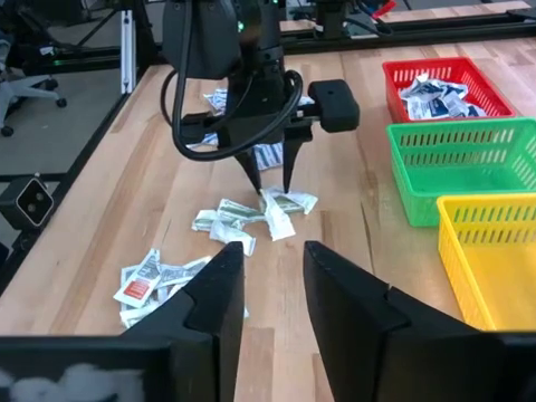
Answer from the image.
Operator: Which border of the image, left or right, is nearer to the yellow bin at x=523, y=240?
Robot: right
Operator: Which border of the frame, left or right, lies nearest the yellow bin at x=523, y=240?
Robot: right
